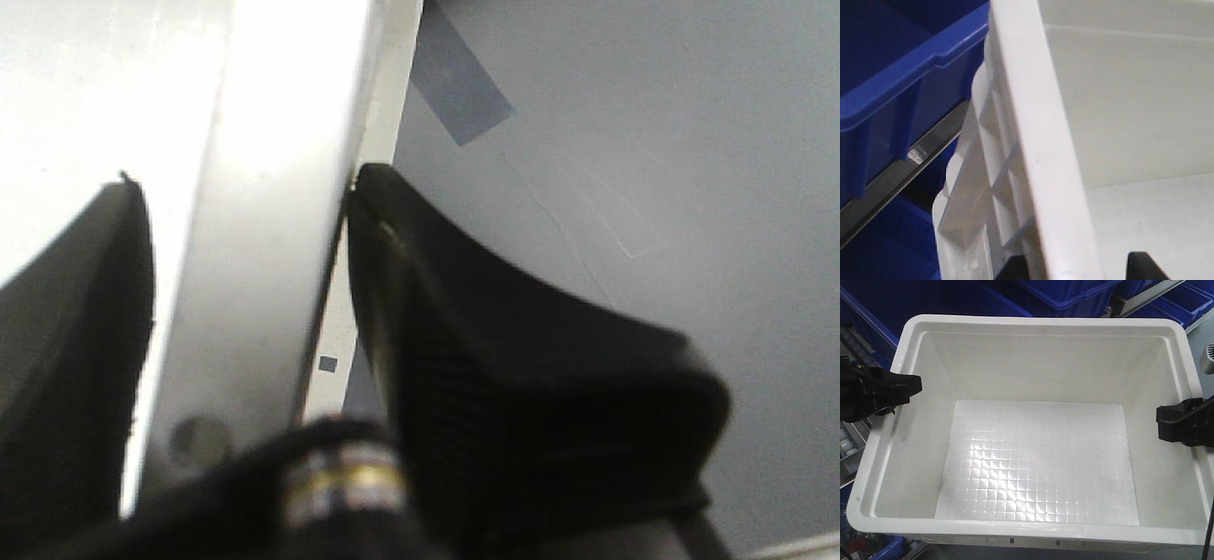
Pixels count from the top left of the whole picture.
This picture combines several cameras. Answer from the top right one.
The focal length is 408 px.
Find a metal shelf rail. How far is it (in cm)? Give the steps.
Position in the image: (903, 175)
Opposite edges: (883, 170), (903, 189)
Apparent size = sqrt((903 - 883)^2 + (189 - 170)^2) = 28 px
True size ≈ 3.5 cm
Depth = focal length * true size / apparent size = 408 * 3.5 / 28 = 51.0 cm
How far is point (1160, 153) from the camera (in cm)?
33.9
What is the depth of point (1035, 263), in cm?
11.0
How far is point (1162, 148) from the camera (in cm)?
33.2
